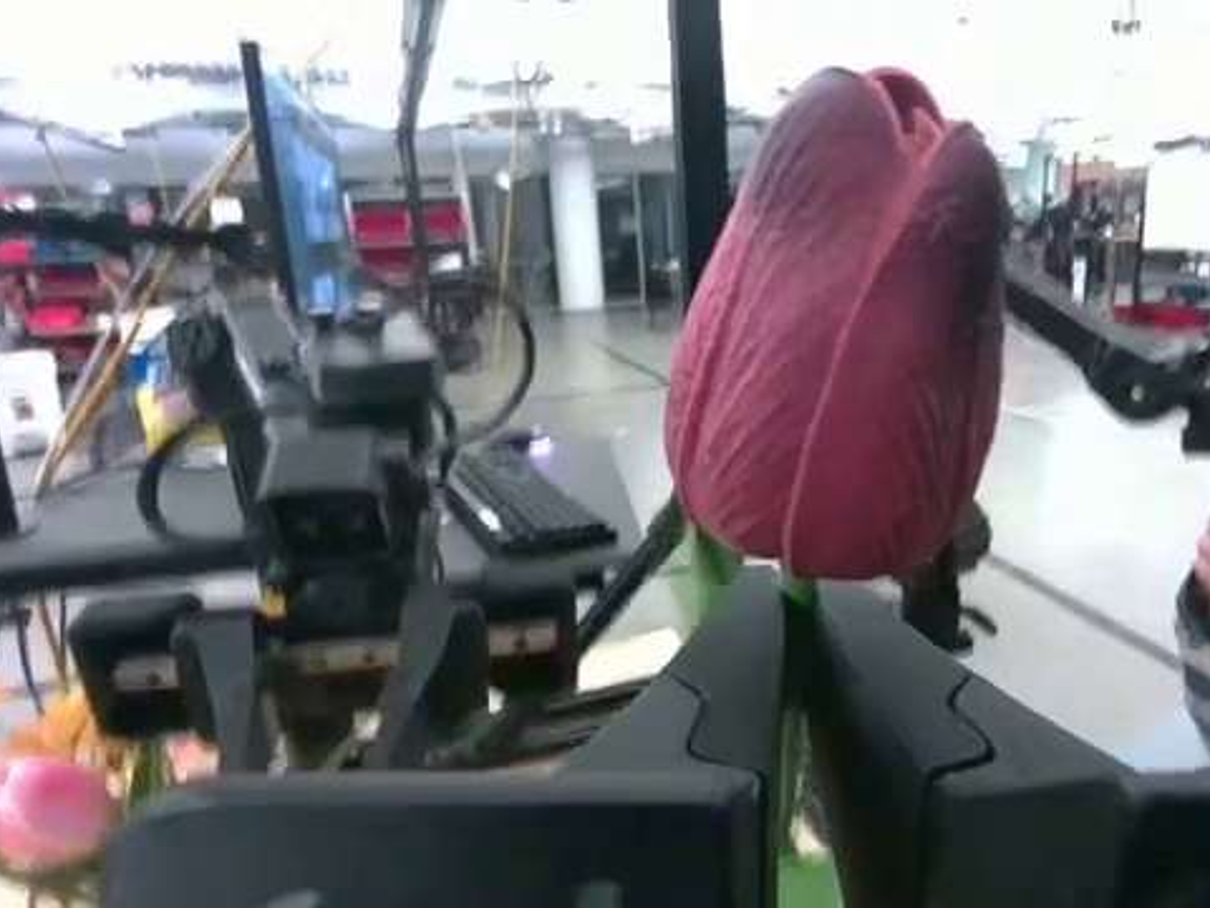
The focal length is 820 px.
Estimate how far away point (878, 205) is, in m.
0.08
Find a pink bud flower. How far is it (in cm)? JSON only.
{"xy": [46, 798], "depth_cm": 30.6}
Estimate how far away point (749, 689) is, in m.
0.07
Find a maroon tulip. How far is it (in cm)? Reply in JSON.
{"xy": [838, 369], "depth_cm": 8.4}
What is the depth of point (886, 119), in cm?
8.6
